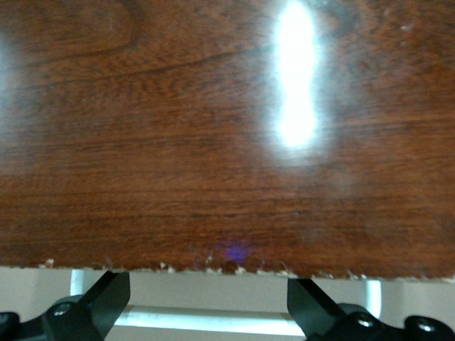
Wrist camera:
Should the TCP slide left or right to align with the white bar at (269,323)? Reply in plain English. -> Relative to the gripper, the white bar at (269,323) is on the right.
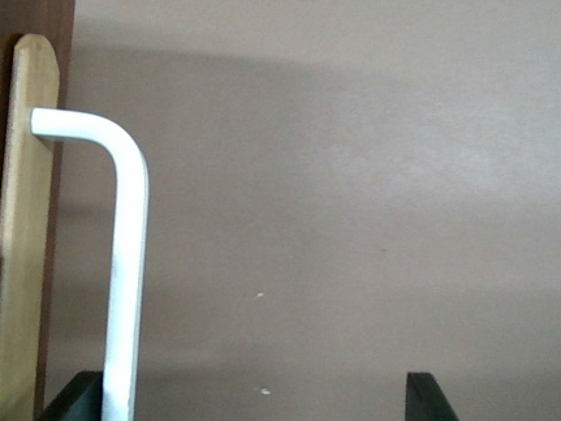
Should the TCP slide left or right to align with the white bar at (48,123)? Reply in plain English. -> Relative to the gripper, the white bar at (48,123) is on the left.
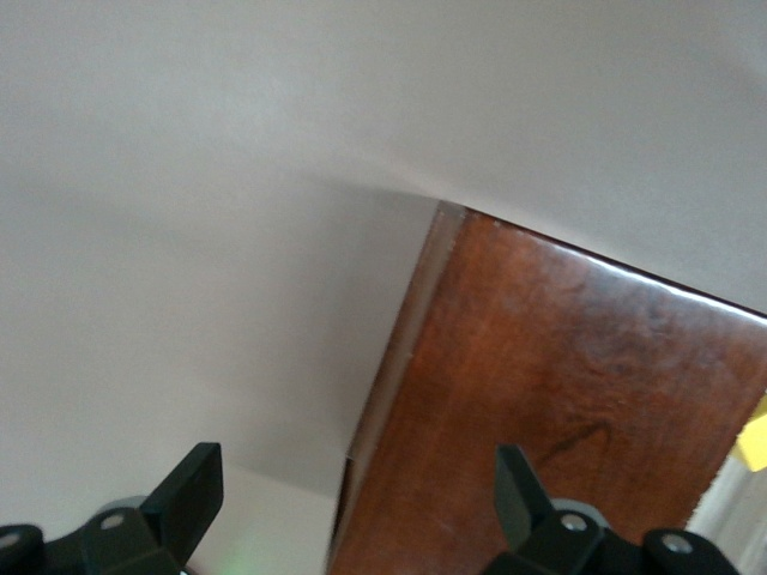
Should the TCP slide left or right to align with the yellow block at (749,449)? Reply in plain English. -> Relative to the gripper, the yellow block at (749,449) is on the right.
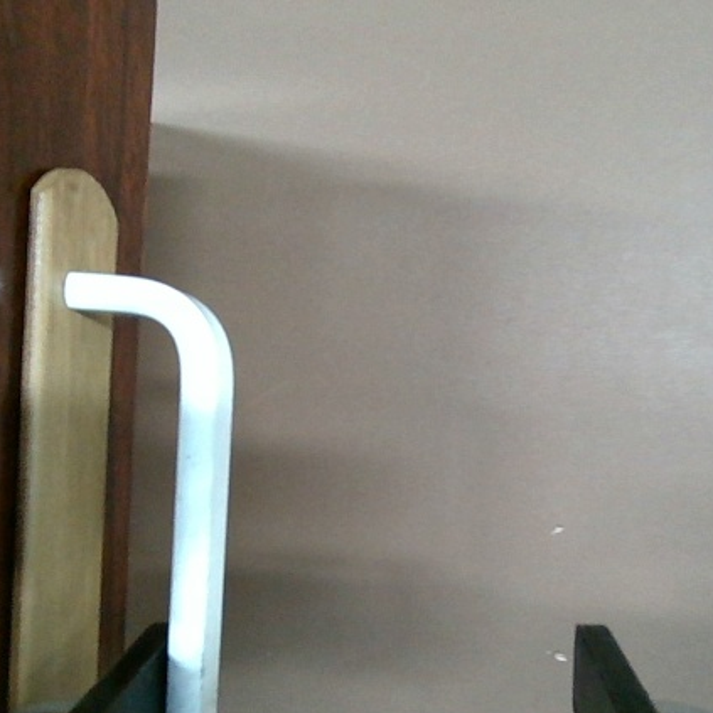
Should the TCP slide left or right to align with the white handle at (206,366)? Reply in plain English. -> Relative to the gripper, the white handle at (206,366) is on the left.
